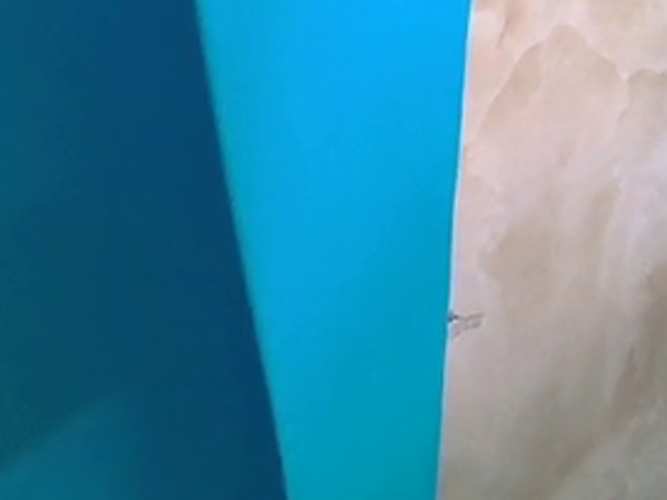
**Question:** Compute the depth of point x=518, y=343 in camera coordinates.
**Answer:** 185mm

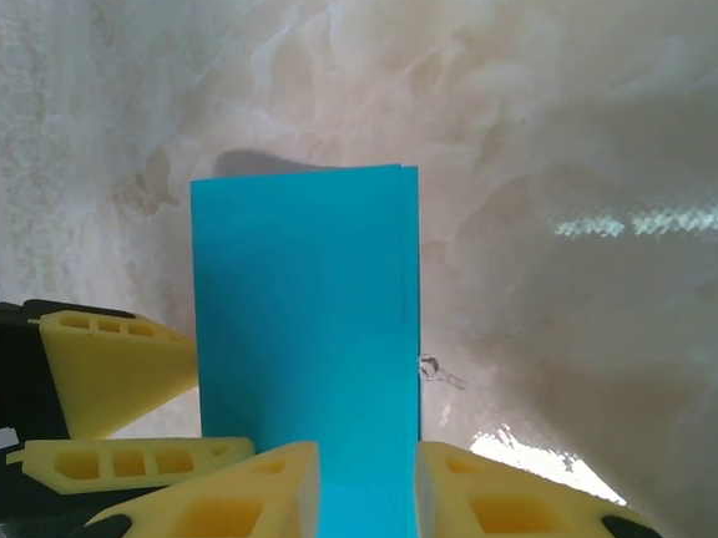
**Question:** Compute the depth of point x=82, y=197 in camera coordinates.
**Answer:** 296mm

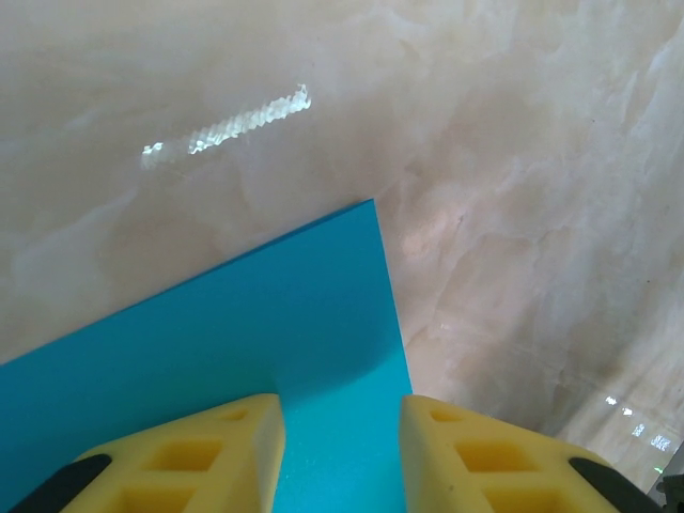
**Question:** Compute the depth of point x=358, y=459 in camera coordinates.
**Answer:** 111mm

